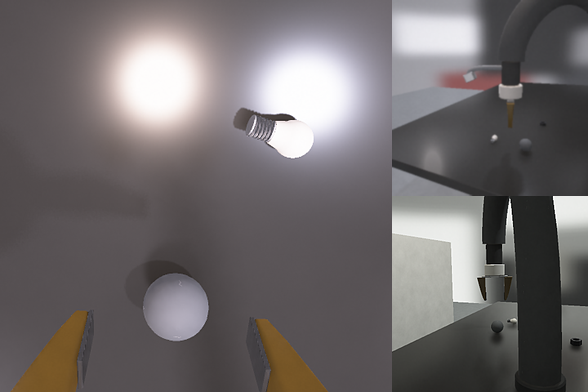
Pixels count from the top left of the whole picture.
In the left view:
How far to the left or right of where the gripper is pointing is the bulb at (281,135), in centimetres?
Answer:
Right: 5.8 centimetres
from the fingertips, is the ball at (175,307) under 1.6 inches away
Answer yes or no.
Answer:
No
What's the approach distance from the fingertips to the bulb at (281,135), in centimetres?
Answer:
Approximately 8.0 centimetres
